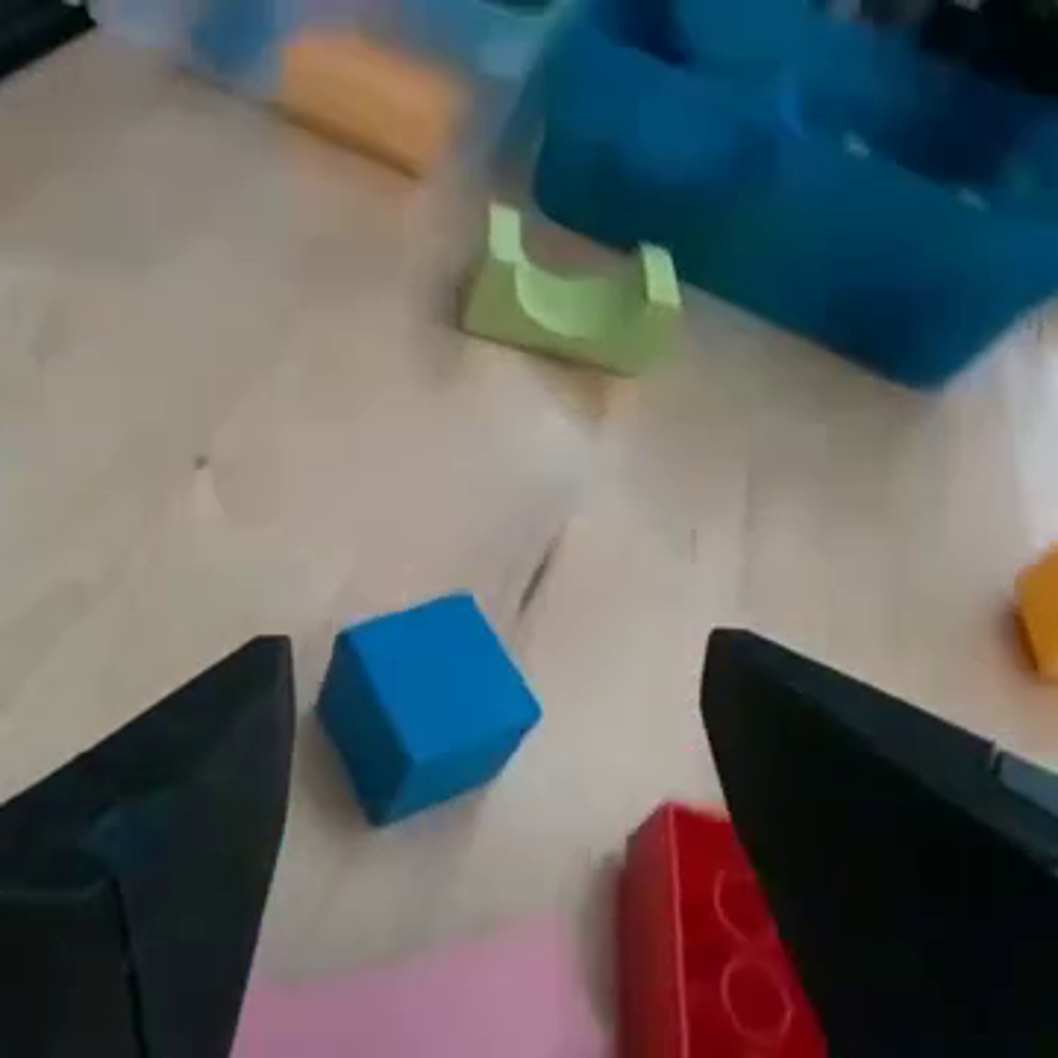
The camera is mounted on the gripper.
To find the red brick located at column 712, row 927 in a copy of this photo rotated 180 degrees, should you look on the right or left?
Left.
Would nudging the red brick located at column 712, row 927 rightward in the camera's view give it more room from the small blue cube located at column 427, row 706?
Yes.
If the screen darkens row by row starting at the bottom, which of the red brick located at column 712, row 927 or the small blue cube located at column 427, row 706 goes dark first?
The red brick.
